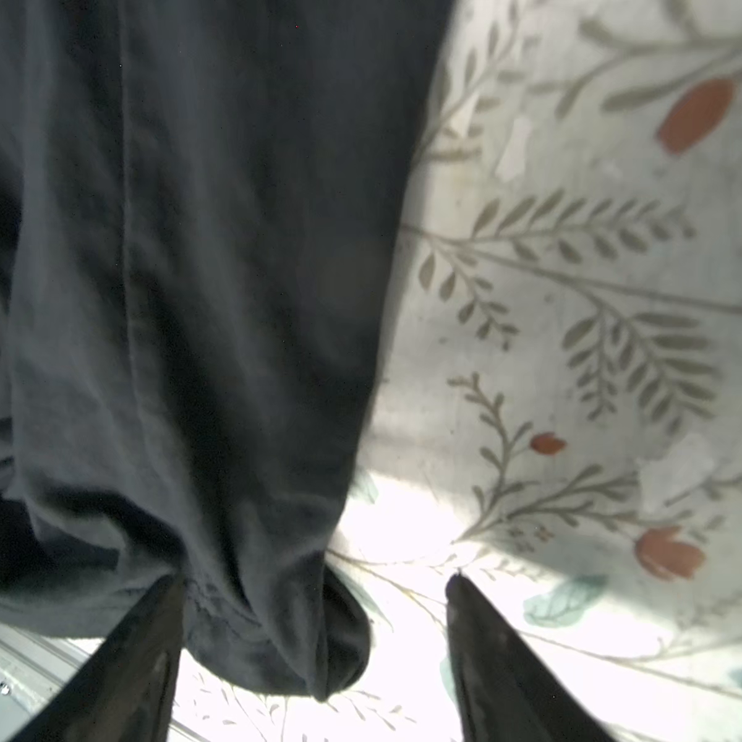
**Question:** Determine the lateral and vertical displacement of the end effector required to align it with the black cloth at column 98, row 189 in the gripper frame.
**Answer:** The gripper should go 4.4 cm left and 7.9 cm up.

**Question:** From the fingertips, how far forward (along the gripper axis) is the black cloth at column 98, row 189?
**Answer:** Roughly 3.2 cm ahead of the tips.

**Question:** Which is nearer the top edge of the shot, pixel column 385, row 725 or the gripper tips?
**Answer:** The gripper tips are nearer the top of the shot than pixel column 385, row 725.

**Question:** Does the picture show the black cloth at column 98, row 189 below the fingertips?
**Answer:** No.

